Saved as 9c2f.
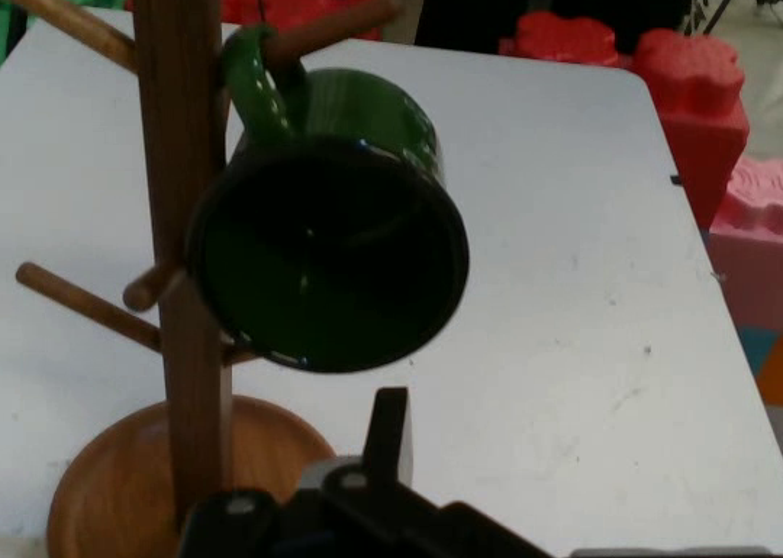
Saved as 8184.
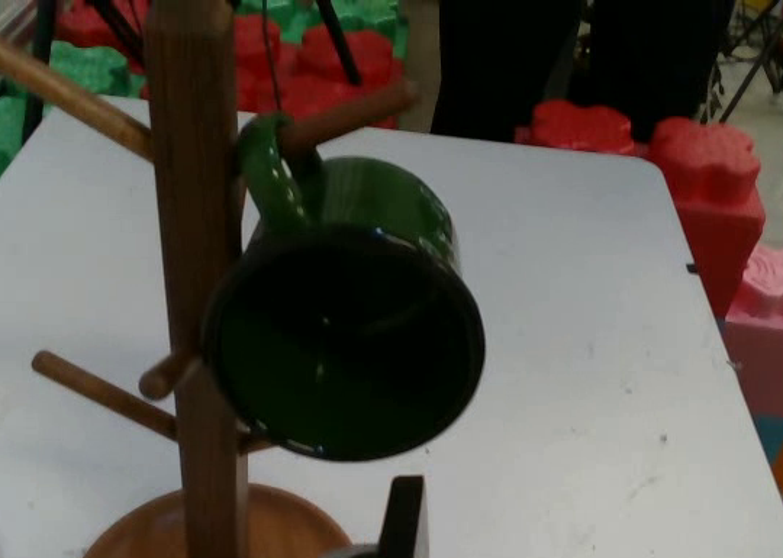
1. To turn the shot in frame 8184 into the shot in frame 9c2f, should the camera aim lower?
yes
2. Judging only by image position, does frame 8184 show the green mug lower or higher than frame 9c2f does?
lower
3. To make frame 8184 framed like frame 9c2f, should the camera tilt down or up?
down
